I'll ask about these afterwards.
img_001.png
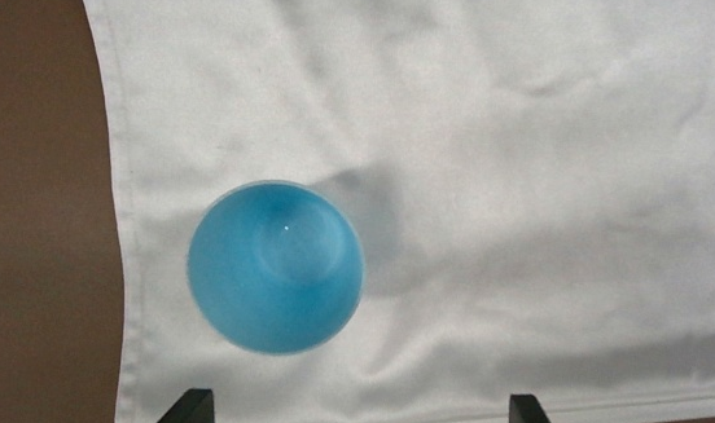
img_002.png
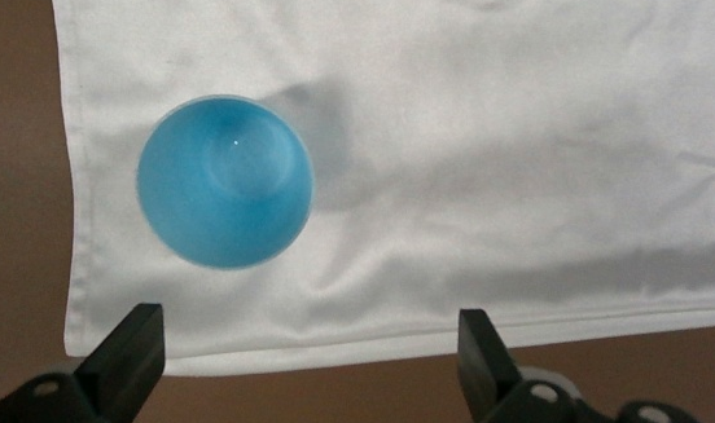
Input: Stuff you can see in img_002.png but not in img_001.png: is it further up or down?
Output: Down.
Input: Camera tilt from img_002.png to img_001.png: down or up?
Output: Up.
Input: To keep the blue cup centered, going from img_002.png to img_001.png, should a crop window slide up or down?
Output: Down.
